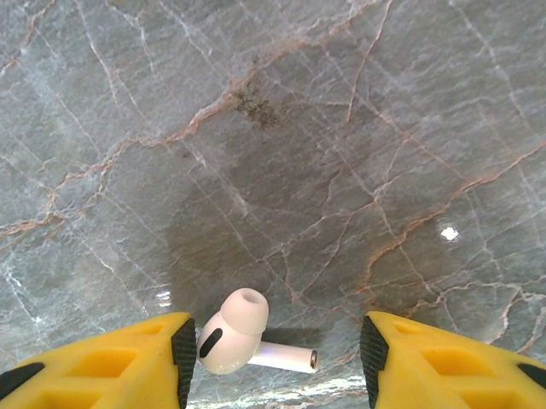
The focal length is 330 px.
depth to the white earbud @ (x=231, y=339) ... 8.5 cm
the white earbud @ (x=231, y=339) left/right from fingers ... left: 1.2 cm
